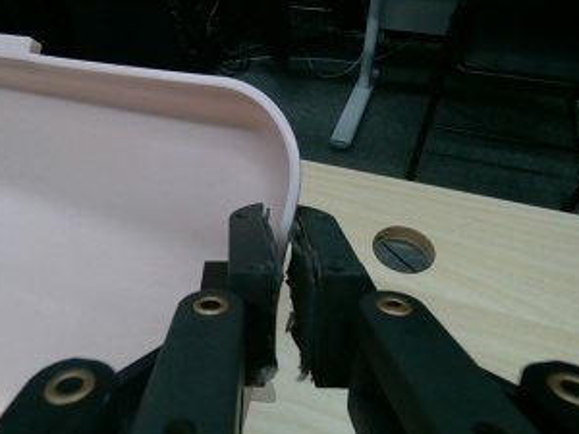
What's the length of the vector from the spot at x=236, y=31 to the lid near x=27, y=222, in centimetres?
193 cm

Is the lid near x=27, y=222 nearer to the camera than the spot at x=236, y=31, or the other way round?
the lid near x=27, y=222

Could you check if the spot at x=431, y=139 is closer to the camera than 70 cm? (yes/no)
no

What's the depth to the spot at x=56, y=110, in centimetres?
17 cm

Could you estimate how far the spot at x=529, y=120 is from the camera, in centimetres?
158 cm

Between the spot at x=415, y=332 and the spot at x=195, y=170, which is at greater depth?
the spot at x=195, y=170

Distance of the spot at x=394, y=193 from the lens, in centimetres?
41 cm

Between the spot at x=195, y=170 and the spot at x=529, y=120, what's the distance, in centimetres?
170 cm

